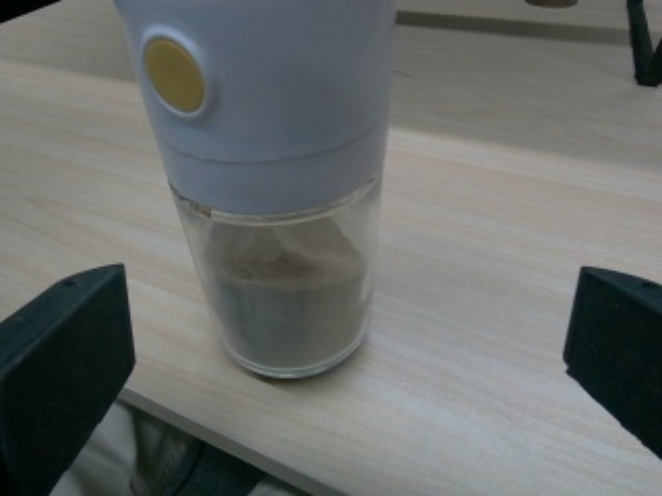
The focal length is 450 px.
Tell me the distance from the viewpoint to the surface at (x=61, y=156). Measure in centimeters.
Roughly 24.2cm
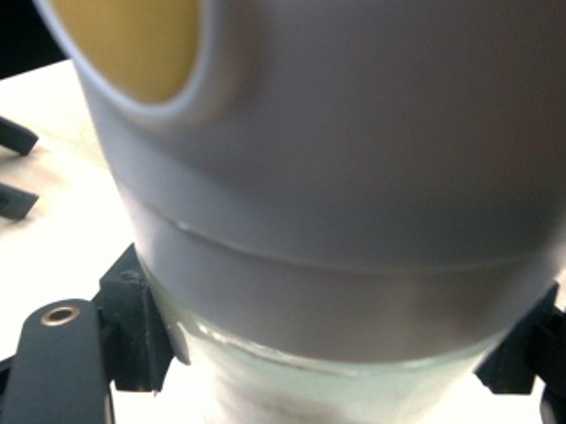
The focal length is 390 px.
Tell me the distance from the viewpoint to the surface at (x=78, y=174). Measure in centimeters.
Roughly 31.2cm
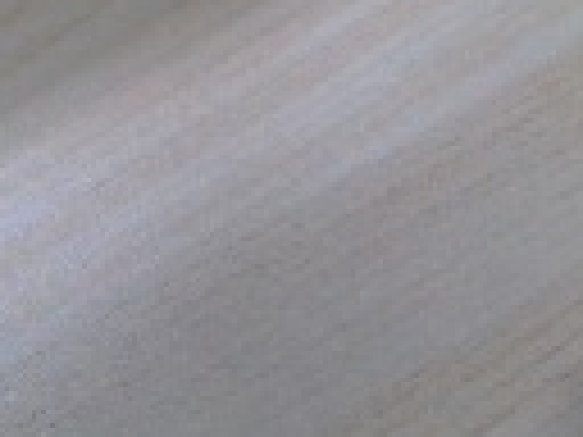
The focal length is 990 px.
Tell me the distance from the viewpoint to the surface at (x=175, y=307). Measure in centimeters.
Roughly 14.4cm
